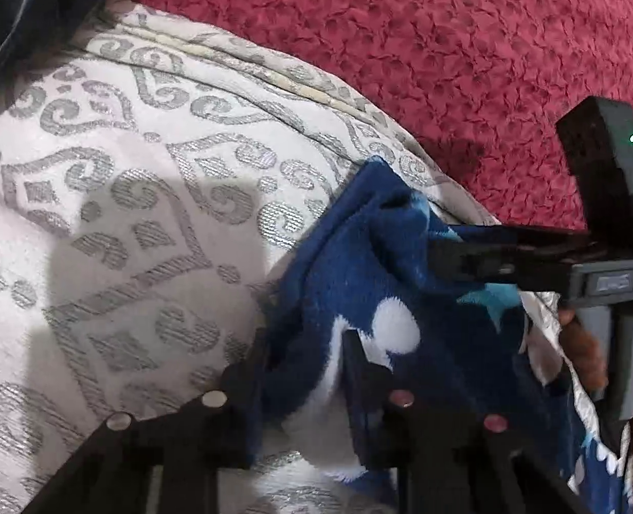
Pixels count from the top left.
the spot at pixel (326,26) z distance from camera: 20.7 centimeters
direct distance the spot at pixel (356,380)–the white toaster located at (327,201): not visible
real distance the red patterned cover located at (423,39) to the spot at pixel (261,24): 13.4 centimeters
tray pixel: not found
